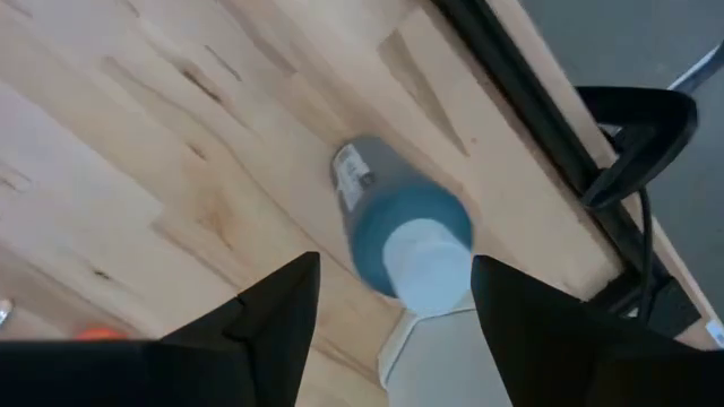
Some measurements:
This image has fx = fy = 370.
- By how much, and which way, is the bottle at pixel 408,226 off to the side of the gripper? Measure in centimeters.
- Right: 0.4 centimeters.
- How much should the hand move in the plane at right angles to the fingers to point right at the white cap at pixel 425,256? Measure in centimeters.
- Right: 0.8 centimeters; up: 0.4 centimeters.
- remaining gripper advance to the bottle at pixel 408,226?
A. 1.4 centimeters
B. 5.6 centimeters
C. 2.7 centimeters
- A.
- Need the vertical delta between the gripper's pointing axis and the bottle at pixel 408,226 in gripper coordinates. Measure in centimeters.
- Up: 0.8 centimeters.
